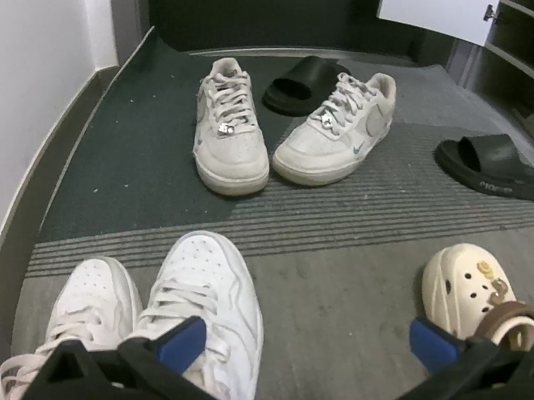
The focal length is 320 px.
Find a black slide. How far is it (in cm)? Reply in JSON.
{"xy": [486, 164], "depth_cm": 47.6}
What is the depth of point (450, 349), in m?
0.09
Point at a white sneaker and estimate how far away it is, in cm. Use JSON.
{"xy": [325, 148], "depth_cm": 42.1}
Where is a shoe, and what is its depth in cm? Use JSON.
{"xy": [205, 279], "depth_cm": 25.4}
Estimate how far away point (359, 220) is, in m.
0.41
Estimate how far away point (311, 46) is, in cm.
86.5
